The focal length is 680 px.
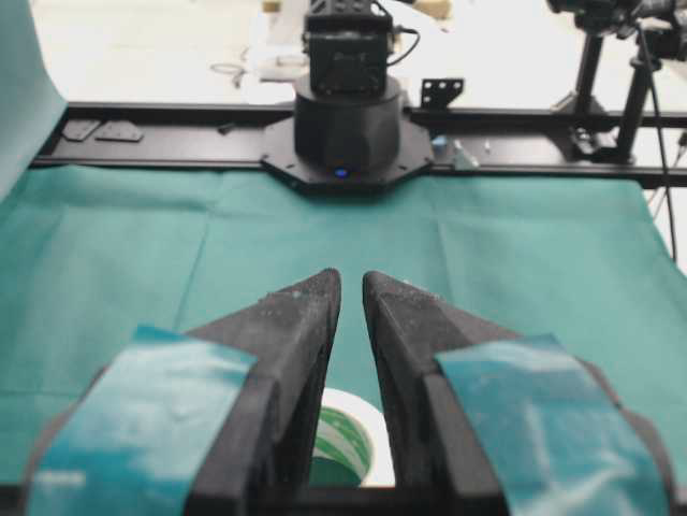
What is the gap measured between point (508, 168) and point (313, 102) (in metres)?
0.253

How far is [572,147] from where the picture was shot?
0.892 meters

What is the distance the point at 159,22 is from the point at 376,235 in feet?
11.837

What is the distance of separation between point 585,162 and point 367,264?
1.169ft

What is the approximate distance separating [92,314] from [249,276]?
5.85 inches

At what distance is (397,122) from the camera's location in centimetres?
80.9

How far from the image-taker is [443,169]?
0.832m

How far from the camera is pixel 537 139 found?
0.914 m

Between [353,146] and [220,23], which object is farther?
[220,23]

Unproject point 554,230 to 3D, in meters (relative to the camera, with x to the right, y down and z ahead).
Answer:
(0.243, -0.025, 0.745)

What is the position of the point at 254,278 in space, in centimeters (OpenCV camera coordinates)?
(-7.4, 2.5, 66.5)

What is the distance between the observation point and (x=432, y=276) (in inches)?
26.55

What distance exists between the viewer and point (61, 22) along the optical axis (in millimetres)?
3920

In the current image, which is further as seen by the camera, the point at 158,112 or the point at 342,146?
the point at 158,112

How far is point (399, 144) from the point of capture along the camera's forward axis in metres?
0.837

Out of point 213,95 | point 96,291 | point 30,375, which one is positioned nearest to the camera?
point 30,375

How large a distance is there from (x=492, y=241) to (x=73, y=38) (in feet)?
11.558

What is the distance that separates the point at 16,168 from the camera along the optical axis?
2.664 ft

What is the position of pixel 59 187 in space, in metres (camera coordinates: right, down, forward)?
(-0.321, -0.078, 0.806)

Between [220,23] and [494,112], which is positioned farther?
[220,23]

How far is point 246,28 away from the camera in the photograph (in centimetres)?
385.3

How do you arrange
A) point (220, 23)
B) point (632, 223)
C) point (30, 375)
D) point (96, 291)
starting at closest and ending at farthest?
1. point (30, 375)
2. point (96, 291)
3. point (632, 223)
4. point (220, 23)

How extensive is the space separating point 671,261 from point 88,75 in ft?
9.940
